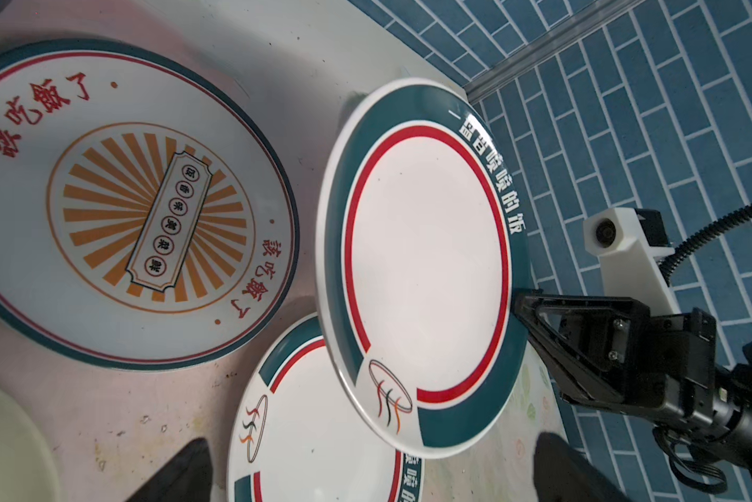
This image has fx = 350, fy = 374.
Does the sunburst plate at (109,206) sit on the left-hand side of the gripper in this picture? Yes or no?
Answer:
Yes
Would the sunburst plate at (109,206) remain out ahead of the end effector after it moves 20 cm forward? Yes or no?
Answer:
No
